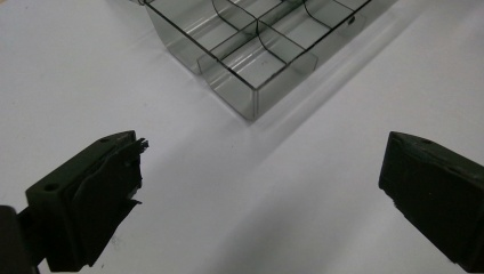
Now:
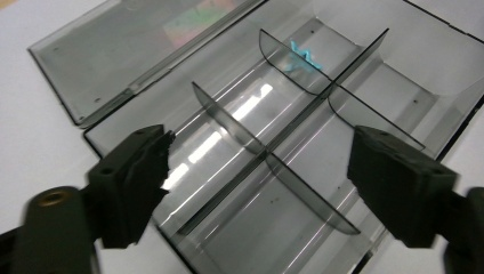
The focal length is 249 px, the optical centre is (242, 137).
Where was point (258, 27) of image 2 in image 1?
out of view
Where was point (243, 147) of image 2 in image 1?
[244, 36]
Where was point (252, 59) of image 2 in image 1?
out of view
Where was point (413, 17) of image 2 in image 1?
out of view
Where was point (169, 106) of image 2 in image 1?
[193, 15]
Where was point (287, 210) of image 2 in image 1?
[272, 69]
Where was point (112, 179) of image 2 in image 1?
on the gripper
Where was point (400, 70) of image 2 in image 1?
out of view
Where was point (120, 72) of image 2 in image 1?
out of view
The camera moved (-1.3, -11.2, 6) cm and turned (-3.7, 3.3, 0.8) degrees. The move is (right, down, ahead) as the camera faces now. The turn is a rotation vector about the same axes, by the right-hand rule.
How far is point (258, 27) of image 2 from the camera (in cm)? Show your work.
Match in image 1: out of view, so can't triangulate
Estimated depth ~ 19.8 cm
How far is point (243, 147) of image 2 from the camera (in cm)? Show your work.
Match in image 1: (244, 36)
Lens distortion: small
Corrected for the turn = (244, 36) rotated by (3.7, -3.3, -0.8) degrees = (228, 17)
Shift in y = 17 - 147 = -130 px
Pixels from centre = 17 - 137 = -120 px
Depth = (focal length * move down - pixels from centre * move ahead) / shift = (249 * (-11.2) - (-120) * 6) / (-130) = (-2788.8 - (-720)) / (-130) = -2068.8 / (-130) = 15.9 cm
